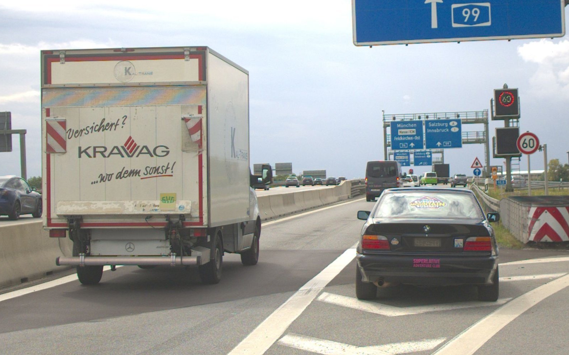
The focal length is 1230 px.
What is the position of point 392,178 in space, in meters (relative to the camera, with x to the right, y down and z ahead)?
(6.03, 0.04, 68.51)

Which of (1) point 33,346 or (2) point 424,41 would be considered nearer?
(1) point 33,346

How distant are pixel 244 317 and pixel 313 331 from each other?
1.35 m

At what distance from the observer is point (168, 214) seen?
1476 centimetres

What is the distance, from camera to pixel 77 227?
15.0 m

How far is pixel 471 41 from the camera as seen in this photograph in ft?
111

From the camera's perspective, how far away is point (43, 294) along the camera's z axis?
15.6 metres

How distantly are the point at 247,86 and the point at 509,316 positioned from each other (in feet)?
20.6

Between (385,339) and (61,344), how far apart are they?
2957 mm

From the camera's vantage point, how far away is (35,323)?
12658mm

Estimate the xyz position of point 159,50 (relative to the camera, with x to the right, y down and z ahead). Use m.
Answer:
(-1.52, -1.54, 15.01)

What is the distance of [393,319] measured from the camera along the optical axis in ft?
42.3

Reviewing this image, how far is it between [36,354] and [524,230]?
704 inches

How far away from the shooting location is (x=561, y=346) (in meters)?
10.8

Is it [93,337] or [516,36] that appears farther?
[516,36]

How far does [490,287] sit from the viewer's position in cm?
1387

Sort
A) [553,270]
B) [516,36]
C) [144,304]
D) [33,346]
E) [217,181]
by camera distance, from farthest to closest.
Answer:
1. [516,36]
2. [553,270]
3. [217,181]
4. [144,304]
5. [33,346]

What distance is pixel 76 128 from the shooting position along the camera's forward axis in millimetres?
15209

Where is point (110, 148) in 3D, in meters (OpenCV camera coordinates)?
(-2.13, -0.35, 15.03)

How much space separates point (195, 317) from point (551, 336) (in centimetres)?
377

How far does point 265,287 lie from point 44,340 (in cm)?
530

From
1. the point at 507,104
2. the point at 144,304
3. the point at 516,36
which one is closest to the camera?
the point at 144,304

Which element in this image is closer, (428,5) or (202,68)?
(202,68)
